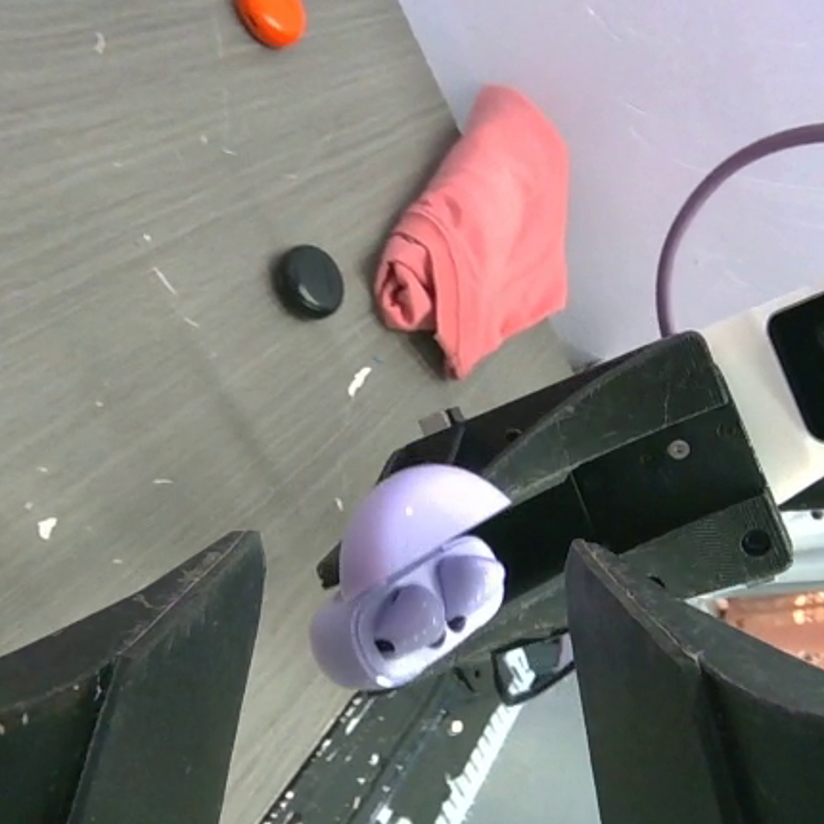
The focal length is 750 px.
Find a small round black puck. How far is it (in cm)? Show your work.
Pixel: (313, 280)
Edges: (291, 247), (326, 318)
Apparent size = sqrt((326 - 291)^2 + (318 - 247)^2) = 79 px
Real size ≈ 4.9 cm
Depth = focal length * real size / apparent size = 750 * 4.9 / 79 = 46.5 cm
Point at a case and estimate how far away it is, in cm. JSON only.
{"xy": [386, 554], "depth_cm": 14.8}
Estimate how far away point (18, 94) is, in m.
0.373
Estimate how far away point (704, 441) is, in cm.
21.7
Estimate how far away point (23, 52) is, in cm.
38.0
